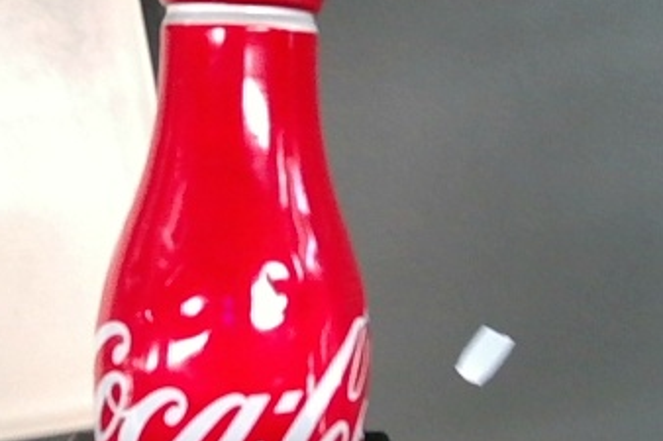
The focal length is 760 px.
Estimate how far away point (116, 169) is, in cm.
36.1
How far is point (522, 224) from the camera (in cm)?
37.8
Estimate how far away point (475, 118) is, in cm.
36.7
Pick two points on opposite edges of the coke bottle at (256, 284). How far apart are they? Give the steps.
Real size ≈ 4.1 cm
Edge pixels: (108, 284), (363, 284)
Size in the image = 363 − 108 = 255 px
